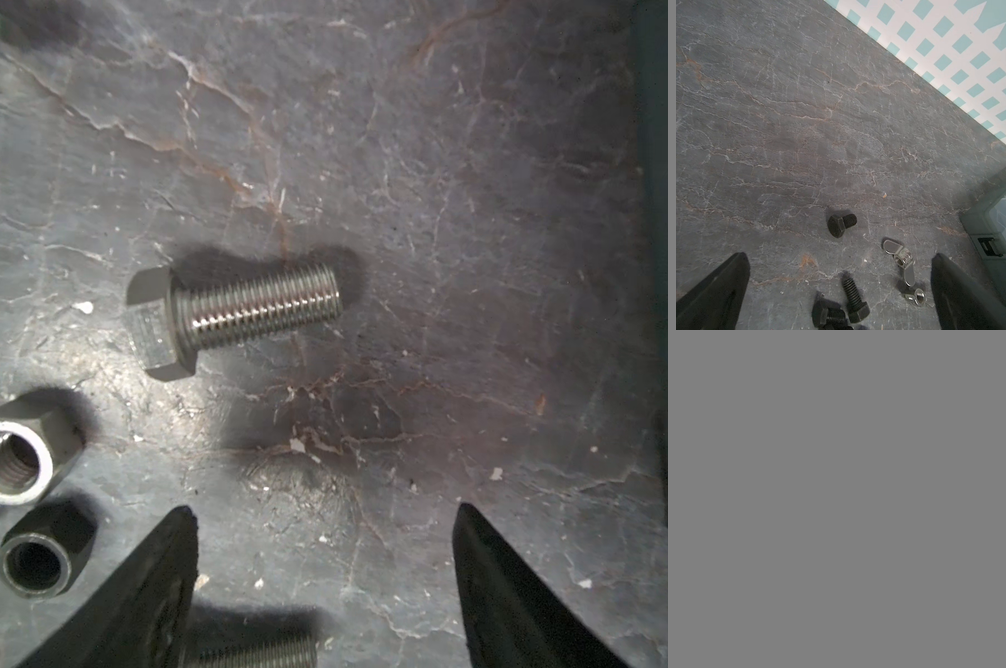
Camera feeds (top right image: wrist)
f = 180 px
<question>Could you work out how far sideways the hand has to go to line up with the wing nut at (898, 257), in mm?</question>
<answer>right by 81 millimetres</answer>
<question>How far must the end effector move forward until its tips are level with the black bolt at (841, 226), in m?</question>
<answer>approx. 0.093 metres</answer>
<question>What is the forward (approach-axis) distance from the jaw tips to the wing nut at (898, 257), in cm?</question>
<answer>approx. 9.6 centimetres</answer>
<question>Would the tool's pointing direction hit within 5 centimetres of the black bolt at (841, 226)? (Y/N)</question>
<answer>N</answer>
